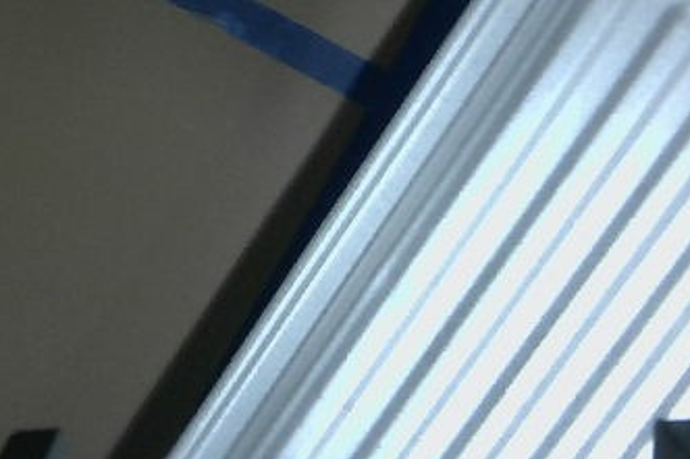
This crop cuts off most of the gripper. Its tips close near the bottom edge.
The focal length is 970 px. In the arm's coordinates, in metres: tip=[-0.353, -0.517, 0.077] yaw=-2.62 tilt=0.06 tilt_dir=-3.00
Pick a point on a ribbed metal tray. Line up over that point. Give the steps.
Ribbed metal tray: pixel (647, 198)
Going straight down, the gripper lands at: (313, 293)
Offset right in the image ~ 0.083 m
Offset up in the image ~ 0.022 m
Image right, in the arm's axes = (cos(yaw), sin(yaw)) = (cos(-2.62), sin(-2.62)) = (-0.867, -0.498)
Image up, in the arm's axes = (-sin(yaw), cos(yaw)) = (0.498, -0.867)
Move = offset right * image right + offset up * image up = 0.083 * (-0.867, -0.498) + 0.022 * (0.498, -0.867) = (-0.061, -0.060) m
Goal = tip + move = (-0.353, -0.517) + (-0.061, -0.060) = (-0.414, -0.577) m
Length of the move = sqrt((-0.061)**2 + (-0.060)**2) = 0.086 m
Lined up before moving (within 0.02 m)? 0.086 >= 0.02, so no
